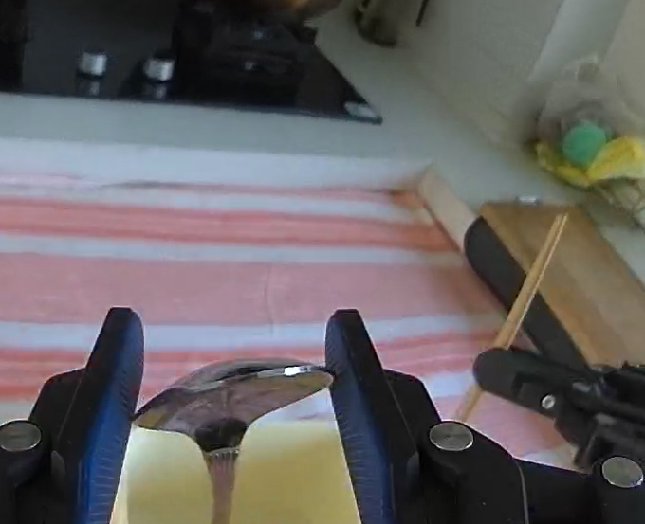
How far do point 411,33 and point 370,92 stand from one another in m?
0.297

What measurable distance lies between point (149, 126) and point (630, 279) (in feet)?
2.148

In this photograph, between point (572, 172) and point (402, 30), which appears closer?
point (572, 172)

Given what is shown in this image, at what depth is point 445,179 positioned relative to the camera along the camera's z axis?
78.7 centimetres

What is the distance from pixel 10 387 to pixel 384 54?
0.961 metres

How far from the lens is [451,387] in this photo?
573mm

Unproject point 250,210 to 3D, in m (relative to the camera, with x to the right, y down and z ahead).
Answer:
(-0.083, -0.059, 0.673)

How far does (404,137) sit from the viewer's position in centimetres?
84.1

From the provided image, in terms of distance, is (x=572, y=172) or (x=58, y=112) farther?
(x=572, y=172)

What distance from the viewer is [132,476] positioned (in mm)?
289

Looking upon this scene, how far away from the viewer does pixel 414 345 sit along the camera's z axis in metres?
0.600

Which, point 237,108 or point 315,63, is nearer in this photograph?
point 237,108

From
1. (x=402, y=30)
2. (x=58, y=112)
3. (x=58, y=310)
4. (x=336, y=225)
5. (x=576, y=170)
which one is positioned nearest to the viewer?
(x=58, y=310)

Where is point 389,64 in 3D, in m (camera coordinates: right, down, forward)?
(0.136, -0.375, 1.084)

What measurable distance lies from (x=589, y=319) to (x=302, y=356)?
0.333 m

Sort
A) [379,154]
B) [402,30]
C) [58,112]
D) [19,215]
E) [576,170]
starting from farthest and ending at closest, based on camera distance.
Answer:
[402,30], [576,170], [379,154], [58,112], [19,215]

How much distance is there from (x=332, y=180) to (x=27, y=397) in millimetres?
473

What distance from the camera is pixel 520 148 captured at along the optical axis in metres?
0.987

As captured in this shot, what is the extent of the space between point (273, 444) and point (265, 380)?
9.54 inches

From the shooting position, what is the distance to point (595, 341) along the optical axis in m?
0.591

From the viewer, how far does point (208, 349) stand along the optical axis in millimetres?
502

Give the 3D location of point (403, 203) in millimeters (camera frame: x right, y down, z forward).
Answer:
(113, -79, 805)

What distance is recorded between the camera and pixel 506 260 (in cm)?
68.5
